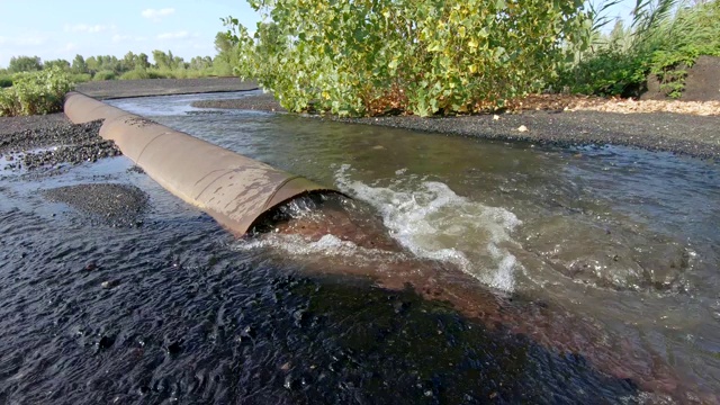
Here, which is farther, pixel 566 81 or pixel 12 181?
pixel 566 81

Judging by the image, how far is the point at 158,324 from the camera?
3.55 meters

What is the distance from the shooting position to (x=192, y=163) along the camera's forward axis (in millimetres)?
6824

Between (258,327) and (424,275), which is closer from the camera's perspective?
(258,327)

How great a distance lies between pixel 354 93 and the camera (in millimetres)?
12938

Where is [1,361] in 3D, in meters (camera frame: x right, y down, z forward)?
(-2.53, 1.12, 3.12)

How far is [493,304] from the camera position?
379 cm

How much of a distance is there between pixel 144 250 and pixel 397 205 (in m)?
3.26

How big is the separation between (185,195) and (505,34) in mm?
9572

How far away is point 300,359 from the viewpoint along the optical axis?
3.12m

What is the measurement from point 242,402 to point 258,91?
23.7 meters

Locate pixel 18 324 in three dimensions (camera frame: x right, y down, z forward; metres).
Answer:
(-2.76, 0.99, 3.58)

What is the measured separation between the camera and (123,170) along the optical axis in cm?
840

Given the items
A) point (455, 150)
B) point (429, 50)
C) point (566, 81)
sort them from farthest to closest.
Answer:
1. point (566, 81)
2. point (429, 50)
3. point (455, 150)

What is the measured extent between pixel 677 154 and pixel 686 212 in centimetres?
293

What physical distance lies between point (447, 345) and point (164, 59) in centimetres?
5859

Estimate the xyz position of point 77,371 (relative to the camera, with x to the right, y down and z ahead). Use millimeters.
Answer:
(-1926, 1153, 3016)

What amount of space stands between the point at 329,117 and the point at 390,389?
12.0 meters

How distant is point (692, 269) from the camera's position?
13.9 feet

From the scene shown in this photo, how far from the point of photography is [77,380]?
293 cm

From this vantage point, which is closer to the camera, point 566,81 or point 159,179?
point 159,179

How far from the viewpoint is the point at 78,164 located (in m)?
8.93

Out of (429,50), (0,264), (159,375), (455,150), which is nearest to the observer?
(159,375)
